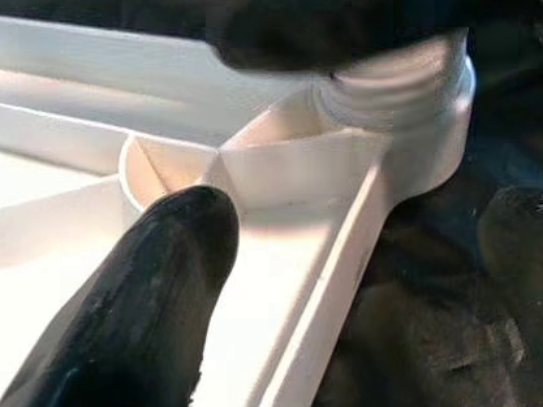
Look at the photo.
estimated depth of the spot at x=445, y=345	6.1 inches
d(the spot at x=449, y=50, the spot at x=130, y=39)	5.7 inches
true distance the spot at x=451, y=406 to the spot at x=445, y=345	0.7 inches
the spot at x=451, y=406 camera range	5.7 inches
